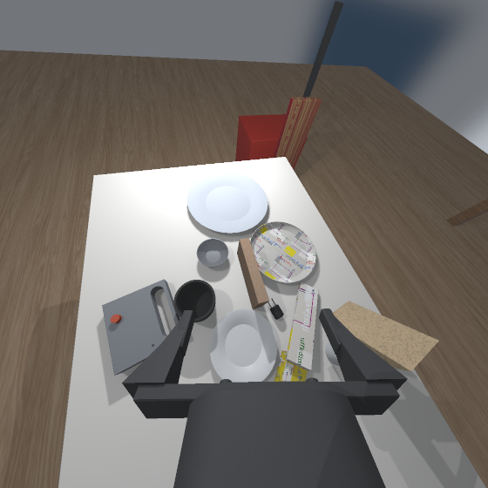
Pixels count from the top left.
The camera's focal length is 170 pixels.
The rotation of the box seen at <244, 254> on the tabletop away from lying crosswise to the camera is 75 degrees.
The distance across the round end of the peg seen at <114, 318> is 1.6 cm.
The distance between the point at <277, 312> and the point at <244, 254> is 15.8 cm.
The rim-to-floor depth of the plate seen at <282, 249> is 1.6 cm.
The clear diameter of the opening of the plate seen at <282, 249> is 18.9 cm.
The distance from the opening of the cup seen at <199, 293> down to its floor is 5.6 cm.
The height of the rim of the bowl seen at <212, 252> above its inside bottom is 2.4 cm.
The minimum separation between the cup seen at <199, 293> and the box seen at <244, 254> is 8.1 cm.
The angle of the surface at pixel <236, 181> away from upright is 73 degrees.
